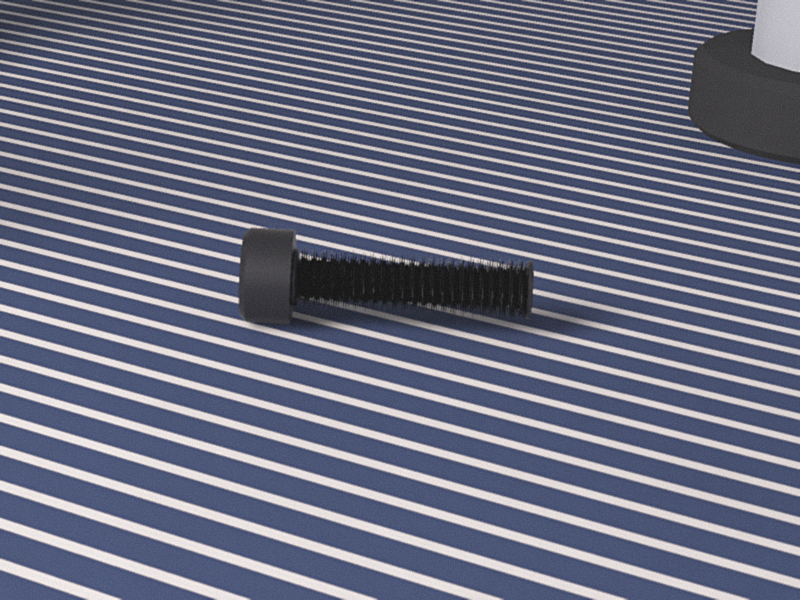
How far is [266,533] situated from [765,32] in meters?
0.438

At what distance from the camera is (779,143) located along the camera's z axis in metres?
0.803

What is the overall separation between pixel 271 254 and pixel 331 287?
22 mm

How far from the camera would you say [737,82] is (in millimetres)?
809

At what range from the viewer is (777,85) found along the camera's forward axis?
2.618 feet

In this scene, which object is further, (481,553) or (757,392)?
(757,392)

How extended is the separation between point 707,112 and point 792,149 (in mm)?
47

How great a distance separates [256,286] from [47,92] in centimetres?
29.8

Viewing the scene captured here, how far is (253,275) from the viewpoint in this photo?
591 millimetres

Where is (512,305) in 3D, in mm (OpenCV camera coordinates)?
(37, 2, 603)

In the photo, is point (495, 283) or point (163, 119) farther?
point (163, 119)

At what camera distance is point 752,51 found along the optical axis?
2.758ft

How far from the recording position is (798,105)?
794 mm

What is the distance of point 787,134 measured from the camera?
800 mm

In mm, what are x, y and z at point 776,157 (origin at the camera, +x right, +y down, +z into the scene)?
(164, -62, 808)

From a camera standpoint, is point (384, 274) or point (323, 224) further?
point (323, 224)

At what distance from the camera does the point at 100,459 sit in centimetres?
51.3
